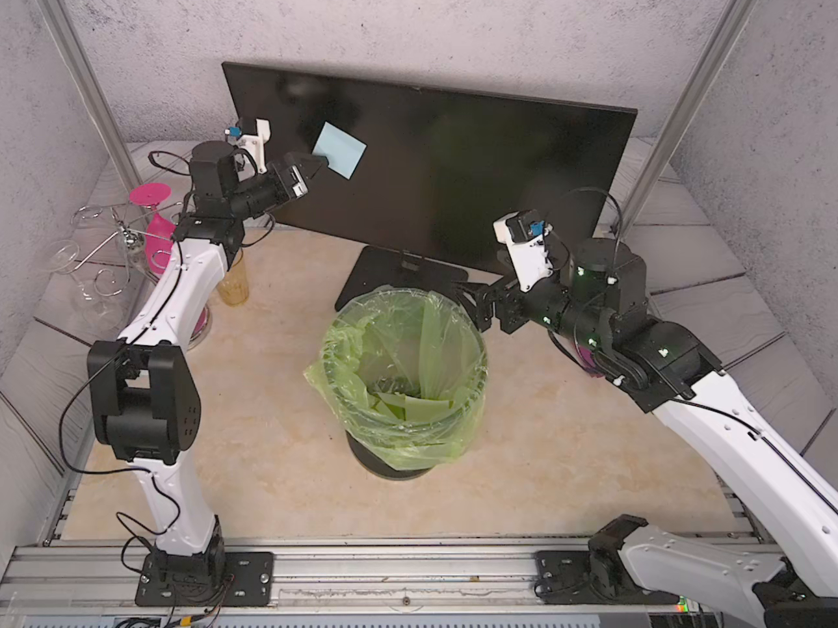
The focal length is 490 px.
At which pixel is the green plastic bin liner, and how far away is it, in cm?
(402, 372), 87.6 cm
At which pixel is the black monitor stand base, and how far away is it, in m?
(376, 267), 1.140 m
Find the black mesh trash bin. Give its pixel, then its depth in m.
(361, 461), 0.858 m
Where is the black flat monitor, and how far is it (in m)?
(420, 177), 1.085 m
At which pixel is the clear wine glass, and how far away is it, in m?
(60, 258), 0.808 m
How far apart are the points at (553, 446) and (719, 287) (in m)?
0.45
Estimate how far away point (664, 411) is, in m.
0.47
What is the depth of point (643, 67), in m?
0.95
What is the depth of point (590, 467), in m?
0.86
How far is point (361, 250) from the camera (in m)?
1.18
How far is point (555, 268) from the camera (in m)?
0.62
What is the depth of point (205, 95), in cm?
99.8
